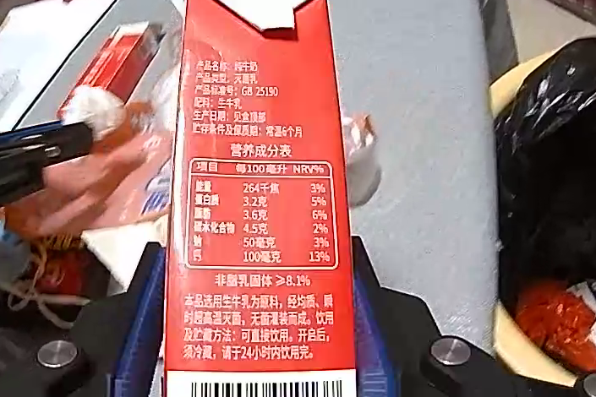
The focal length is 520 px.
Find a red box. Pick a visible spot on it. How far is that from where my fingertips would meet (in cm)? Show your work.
Where the fingertips would meet: at (255, 273), depth ≈ 12.9 cm
Red box: at (259, 352), depth ≈ 8.9 cm
Ahead = object depth − fingertip depth = 8.9 − 12.9 = -4.0 cm
Right of the fingertips ≈ 0.0 cm
Down from the fingertips ≈ 0.4 cm
Distance = √(ahead² + right² + down²) = √((-4.0)² + 0.0² + 0.4²) = 4.0 cm
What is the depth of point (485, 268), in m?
0.22
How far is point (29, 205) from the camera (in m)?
0.28
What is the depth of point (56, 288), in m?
0.27
